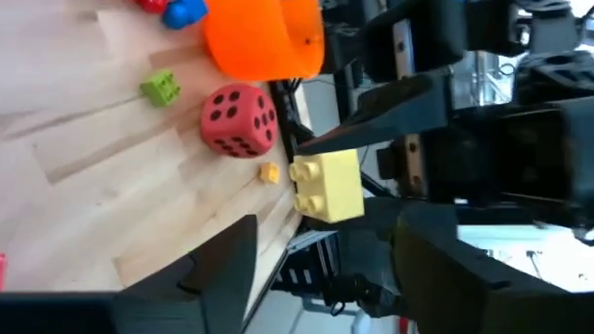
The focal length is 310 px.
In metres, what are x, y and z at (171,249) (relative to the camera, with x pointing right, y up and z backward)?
(-0.148, -0.098, -0.365)

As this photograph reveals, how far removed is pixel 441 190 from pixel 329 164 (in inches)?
3.37

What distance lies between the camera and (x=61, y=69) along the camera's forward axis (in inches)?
10.52

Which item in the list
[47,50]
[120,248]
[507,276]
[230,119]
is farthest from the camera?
[230,119]

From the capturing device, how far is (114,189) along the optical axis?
0.999 ft

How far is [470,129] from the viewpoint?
6.86 inches

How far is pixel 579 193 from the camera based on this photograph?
13.6 centimetres

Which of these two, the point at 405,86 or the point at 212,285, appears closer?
the point at 212,285

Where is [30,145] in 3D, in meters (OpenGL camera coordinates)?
(-0.210, 0.017, -0.242)

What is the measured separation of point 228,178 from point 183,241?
126mm

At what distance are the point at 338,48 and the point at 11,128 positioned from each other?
45.1 centimetres

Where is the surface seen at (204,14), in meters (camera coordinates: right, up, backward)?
(-0.119, 0.195, -0.399)

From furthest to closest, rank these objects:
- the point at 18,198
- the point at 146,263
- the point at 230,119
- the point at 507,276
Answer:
the point at 230,119 > the point at 146,263 > the point at 18,198 > the point at 507,276

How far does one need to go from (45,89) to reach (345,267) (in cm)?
80.9

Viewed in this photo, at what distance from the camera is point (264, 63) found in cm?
42.7

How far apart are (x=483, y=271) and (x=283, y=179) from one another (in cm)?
59.2

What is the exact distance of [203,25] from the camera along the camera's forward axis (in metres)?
0.438

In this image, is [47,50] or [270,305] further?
[270,305]

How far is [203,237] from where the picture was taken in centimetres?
41.8

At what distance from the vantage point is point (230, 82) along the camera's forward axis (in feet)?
1.629

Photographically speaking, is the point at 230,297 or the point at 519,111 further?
the point at 519,111

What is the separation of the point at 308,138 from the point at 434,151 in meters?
0.471

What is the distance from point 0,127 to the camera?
22.6 cm
